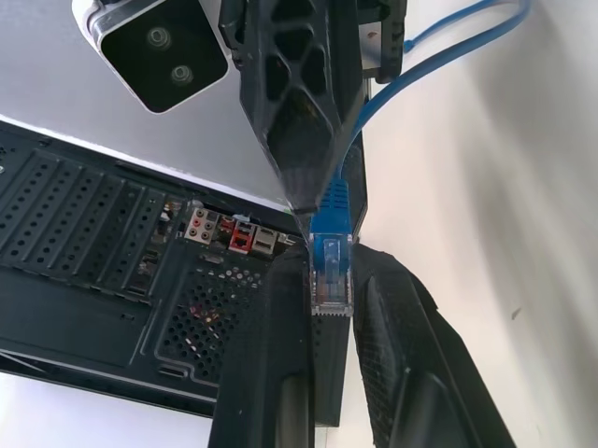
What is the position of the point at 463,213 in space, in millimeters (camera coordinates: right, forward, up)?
(98, 219, 8)

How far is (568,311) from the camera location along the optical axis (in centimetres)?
14.0

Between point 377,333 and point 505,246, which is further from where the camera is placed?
point 505,246

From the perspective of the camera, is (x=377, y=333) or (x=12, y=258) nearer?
(x=377, y=333)

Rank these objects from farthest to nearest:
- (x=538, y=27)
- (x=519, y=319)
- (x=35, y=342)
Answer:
(x=35, y=342)
(x=538, y=27)
(x=519, y=319)

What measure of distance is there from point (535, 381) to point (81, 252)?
0.342m

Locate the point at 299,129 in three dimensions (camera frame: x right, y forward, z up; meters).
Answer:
(0.000, 0.072, 0.019)

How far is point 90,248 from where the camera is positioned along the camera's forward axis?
329 millimetres

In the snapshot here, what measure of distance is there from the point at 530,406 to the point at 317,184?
13.4 centimetres

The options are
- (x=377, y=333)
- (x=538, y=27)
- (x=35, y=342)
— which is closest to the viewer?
(x=377, y=333)

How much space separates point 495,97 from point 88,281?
339 mm

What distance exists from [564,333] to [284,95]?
0.139 meters

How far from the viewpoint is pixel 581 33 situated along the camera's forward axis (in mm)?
176

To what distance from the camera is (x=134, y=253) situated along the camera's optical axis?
1.095ft

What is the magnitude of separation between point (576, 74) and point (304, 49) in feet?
0.544

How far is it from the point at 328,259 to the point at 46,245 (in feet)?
1.088

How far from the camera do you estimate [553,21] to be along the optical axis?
19.5 cm

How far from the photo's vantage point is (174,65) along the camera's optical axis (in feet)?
0.447

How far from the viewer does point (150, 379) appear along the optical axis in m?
0.282

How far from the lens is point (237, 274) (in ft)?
1.106

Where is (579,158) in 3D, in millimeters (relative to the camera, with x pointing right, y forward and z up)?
(120, 156, 29)

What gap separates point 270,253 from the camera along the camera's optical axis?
1.168 feet
